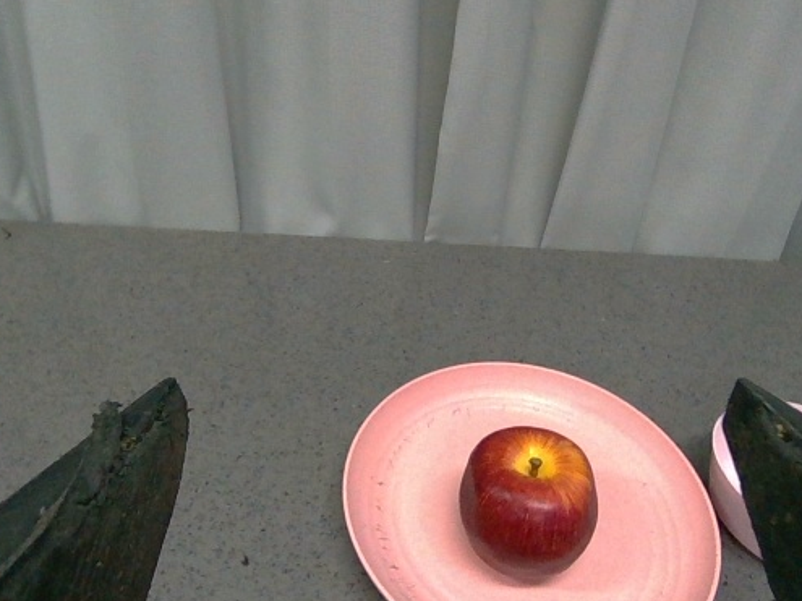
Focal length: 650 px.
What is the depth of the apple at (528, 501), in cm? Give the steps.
Real size ~ 8.2 cm
Endpoints: (528, 426), (528, 579)
Apparent size = 579 - 426 = 153 px
Distance from the camera = focal length * real size / apparent size = 650 * 8.2 / 153 = 34.8 cm
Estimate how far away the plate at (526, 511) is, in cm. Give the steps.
Real size ~ 22.5 cm
Endpoints: (345, 511), (712, 511)
Apparent size = 712 - 345 = 367 px
Distance from the camera = focal length * real size / apparent size = 650 * 22.5 / 367 = 39.9 cm
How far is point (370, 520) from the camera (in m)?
0.394
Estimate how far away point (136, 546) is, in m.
0.083
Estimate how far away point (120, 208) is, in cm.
70.3
